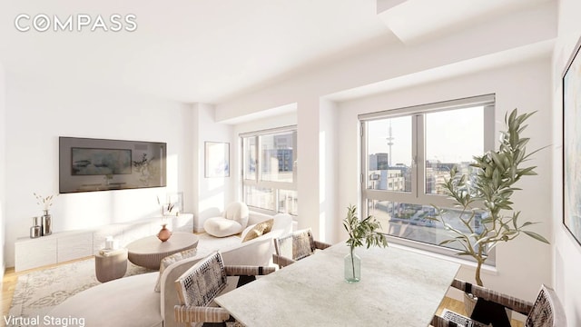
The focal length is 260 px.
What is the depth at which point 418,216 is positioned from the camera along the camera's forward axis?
120 inches

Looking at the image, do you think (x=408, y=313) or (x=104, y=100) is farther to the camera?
(x=104, y=100)

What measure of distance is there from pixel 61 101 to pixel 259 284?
4.51m

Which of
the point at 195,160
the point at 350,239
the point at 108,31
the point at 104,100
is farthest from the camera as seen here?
the point at 195,160

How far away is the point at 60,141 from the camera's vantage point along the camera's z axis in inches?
156

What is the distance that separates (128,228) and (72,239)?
70 centimetres

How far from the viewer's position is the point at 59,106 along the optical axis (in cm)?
396

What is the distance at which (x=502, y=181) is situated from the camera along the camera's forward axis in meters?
1.95

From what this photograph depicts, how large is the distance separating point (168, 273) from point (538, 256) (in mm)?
2942

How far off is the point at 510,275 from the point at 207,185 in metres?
4.87

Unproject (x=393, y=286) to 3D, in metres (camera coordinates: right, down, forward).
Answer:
(0.59, 0.70, 1.47)

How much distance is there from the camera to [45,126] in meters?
3.86

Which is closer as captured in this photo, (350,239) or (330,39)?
(350,239)

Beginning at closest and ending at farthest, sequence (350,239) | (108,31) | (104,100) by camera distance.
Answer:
1. (350,239)
2. (108,31)
3. (104,100)

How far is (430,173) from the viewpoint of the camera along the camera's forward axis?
2.93 meters

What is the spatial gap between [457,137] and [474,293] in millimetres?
1743

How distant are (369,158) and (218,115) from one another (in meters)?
3.36

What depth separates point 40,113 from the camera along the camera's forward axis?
12.5ft

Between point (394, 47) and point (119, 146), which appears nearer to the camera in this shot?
point (394, 47)

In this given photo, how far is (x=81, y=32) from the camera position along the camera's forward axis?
2.39 meters

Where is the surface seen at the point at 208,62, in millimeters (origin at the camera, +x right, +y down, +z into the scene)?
(-1005, -1239, 3145)

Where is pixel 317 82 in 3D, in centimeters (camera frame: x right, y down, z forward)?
(36, -108, 341)

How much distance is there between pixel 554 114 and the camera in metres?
1.95
